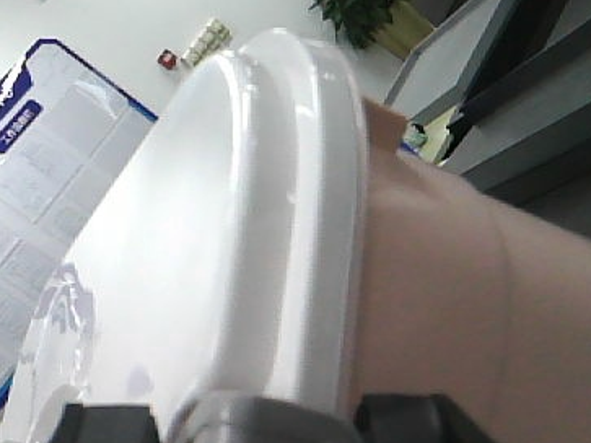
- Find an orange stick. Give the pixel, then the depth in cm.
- I don't see an orange stick.
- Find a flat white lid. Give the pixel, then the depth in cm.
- (264, 204), 13.8 centimeters
